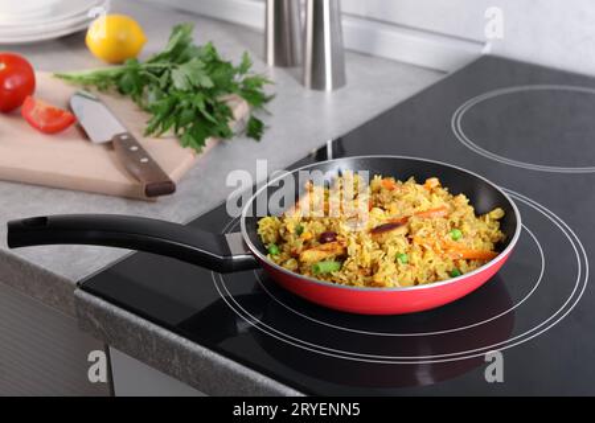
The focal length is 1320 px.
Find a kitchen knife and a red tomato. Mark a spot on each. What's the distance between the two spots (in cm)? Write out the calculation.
Kitchen knife: at (120, 143), depth ≈ 142.4 cm
Red tomato: at (45, 115), depth ≈ 147.5 cm
Difference across the image ≈ 9.7 cm
Depth difference = 147.5 − 142.4 = 5.1 cm
Total distance = √(difference across the image² + depth difference²) = √(9.7² + 5.1²) = 11.0 cm
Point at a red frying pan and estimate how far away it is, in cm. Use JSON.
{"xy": [254, 251], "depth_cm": 117.7}
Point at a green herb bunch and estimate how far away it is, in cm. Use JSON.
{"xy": [185, 90], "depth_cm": 149.4}
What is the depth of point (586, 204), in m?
1.32
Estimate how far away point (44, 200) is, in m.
1.38
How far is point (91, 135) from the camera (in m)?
1.46
